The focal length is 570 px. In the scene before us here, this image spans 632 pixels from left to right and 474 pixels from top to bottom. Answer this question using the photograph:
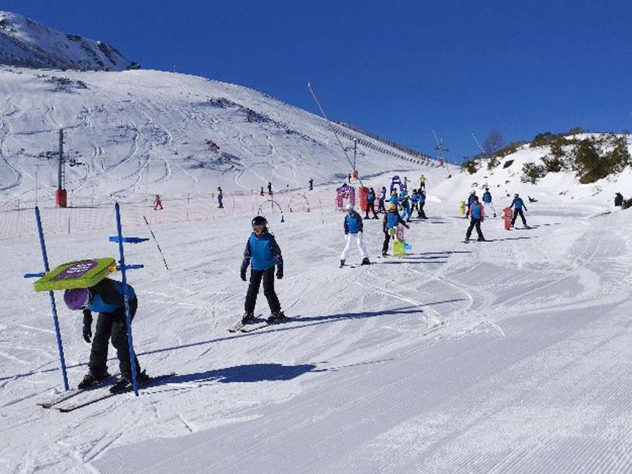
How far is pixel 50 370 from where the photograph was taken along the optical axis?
743 centimetres

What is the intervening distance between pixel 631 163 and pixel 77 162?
44.6 meters

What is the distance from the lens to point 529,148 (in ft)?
129

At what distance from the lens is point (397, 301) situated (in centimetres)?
996

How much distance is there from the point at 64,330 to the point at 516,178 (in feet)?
105

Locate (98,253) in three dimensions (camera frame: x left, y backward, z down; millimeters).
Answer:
(7266, -19774, 543)

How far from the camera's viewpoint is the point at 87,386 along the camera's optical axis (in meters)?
6.46

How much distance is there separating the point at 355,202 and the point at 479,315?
24.2m

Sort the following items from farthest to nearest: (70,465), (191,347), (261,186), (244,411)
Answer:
(261,186)
(191,347)
(244,411)
(70,465)

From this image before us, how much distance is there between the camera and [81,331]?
9.36 metres

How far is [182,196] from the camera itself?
46071 mm

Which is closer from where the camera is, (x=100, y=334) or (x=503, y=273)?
(x=100, y=334)

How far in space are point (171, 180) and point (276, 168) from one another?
13.4 m

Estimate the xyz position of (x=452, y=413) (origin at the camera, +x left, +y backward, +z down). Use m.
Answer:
(-1.14, -4.71, 1.48)

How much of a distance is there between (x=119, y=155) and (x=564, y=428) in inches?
2219

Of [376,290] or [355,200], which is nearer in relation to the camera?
[376,290]

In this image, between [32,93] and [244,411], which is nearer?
[244,411]

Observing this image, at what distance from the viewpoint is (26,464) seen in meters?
4.64

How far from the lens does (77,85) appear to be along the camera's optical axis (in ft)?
239

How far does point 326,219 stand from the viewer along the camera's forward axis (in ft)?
86.1

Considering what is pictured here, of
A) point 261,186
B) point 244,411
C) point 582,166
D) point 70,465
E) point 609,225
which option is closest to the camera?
point 70,465

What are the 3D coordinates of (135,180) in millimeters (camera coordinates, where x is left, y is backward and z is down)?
(15296, -50030, -4850)

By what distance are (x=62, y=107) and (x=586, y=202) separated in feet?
185
